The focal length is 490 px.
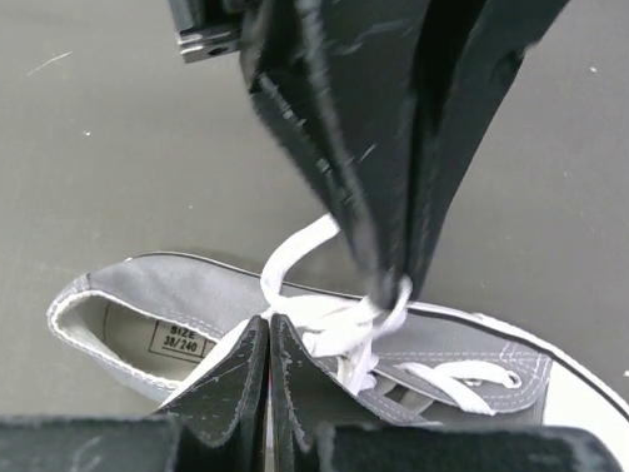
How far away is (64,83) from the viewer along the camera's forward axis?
0.889 ft

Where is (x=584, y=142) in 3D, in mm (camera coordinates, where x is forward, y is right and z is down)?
(282, 149, -52)

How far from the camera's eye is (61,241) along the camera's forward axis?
0.248m

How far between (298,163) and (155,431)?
123 millimetres

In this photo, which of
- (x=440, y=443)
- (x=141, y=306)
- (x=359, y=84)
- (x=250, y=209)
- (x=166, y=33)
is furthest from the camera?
(x=166, y=33)

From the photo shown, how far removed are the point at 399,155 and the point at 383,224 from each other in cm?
2.0

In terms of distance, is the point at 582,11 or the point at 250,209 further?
the point at 582,11

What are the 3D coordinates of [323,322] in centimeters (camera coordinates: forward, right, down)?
(17.5, 0.3, 3.1)

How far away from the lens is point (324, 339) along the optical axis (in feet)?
0.565

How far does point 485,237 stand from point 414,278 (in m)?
0.133

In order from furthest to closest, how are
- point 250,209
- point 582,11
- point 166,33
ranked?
point 582,11 → point 166,33 → point 250,209

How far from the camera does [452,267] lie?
25.9 centimetres

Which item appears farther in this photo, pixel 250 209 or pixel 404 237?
pixel 250 209

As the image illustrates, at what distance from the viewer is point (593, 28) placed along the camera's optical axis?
30.2 centimetres

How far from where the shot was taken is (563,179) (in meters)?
0.276

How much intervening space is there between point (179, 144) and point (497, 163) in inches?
6.83

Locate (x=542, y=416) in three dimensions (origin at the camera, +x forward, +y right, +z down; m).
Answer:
(0.200, 0.092, 0.073)

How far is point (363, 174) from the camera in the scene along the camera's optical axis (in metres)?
0.112

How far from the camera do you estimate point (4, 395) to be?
0.226 metres

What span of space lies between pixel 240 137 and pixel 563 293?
189mm

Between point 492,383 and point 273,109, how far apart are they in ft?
0.470

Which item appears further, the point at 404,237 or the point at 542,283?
the point at 542,283

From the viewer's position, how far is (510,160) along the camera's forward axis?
0.908ft
